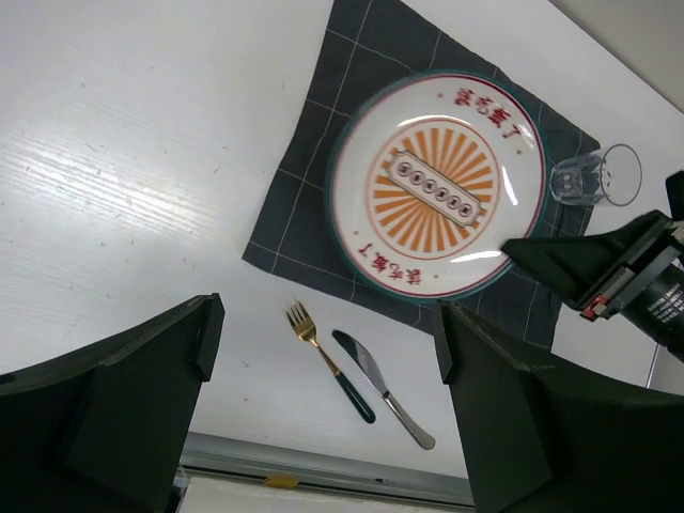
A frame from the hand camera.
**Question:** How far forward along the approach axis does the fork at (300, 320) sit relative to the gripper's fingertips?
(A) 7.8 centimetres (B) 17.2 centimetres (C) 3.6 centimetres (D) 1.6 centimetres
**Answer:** B

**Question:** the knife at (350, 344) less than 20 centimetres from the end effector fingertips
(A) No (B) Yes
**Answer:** A

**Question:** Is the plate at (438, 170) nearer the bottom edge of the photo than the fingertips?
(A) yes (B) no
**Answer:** B

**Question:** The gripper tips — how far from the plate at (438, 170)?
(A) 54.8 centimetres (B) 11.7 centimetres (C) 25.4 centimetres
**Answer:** C

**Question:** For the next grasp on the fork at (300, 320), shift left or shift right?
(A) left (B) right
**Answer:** A

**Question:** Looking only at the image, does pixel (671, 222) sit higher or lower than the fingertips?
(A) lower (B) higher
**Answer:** B

